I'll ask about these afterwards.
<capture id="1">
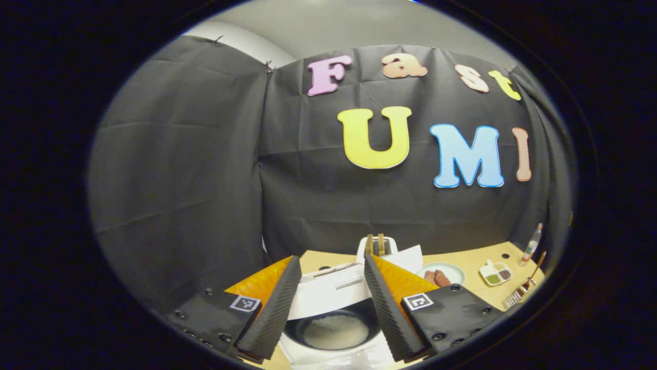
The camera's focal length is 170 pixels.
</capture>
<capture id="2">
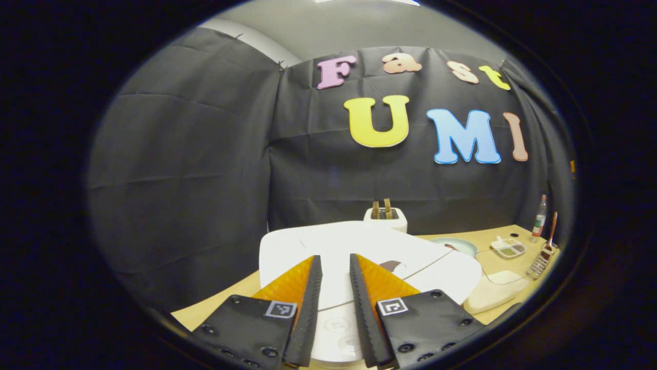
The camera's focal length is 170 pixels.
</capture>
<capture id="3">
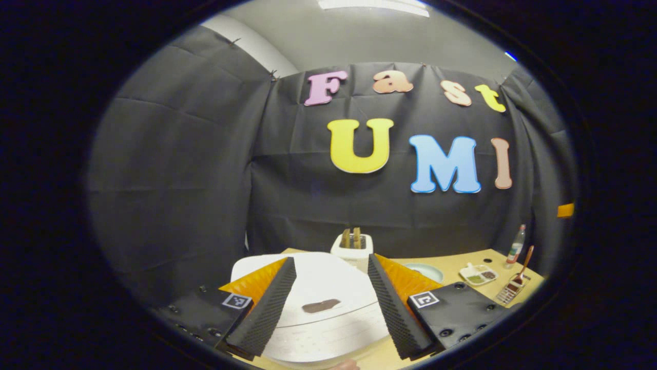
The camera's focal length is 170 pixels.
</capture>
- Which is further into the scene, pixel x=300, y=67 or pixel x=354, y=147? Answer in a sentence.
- Of pixel x=300, y=67 and pixel x=354, y=147, the one farther from the camera is pixel x=300, y=67.
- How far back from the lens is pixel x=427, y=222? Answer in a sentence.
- The distance between the lens and pixel x=427, y=222 is 69.8 centimetres.
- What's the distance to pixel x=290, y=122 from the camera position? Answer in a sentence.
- From the look of it, pixel x=290, y=122 is 93.7 centimetres from the camera.
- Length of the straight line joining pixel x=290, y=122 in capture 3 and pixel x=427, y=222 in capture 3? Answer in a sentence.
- The segment joining pixel x=290, y=122 in capture 3 and pixel x=427, y=222 in capture 3 has a length of 102.4 centimetres.
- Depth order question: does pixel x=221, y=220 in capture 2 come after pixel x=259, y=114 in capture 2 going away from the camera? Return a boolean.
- False
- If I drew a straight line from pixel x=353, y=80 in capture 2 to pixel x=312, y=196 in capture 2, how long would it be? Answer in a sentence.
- A straight line from pixel x=353, y=80 in capture 2 to pixel x=312, y=196 in capture 2 would be 83.6 centimetres long.
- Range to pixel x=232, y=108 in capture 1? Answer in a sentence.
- The estimated depth of pixel x=232, y=108 in capture 1 from the camera is 69.2 centimetres.
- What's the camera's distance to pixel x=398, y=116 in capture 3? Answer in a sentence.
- From the lens, pixel x=398, y=116 in capture 3 is about 75.6 centimetres away.
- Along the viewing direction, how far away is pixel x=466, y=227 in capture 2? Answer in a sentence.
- The z-distance from the camera to pixel x=466, y=227 in capture 2 is 61.3 centimetres.
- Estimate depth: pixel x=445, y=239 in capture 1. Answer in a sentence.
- Pixel x=445, y=239 in capture 1 appears at a camera distance of 63.6 centimetres.
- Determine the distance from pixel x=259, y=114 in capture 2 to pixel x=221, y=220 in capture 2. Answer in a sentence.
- The segment joining pixel x=259, y=114 in capture 2 and pixel x=221, y=220 in capture 2 has a length of 73.7 centimetres.
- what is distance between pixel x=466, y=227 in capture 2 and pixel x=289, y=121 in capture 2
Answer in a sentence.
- The straight-line distance between pixel x=466, y=227 in capture 2 and pixel x=289, y=121 in capture 2 is 123.5 centimetres.
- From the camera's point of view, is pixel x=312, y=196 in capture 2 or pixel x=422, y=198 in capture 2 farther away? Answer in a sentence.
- When pixel x=422, y=198 in capture 2 and pixel x=312, y=196 in capture 2 are compared by camera distance, the farther is pixel x=312, y=196 in capture 2.
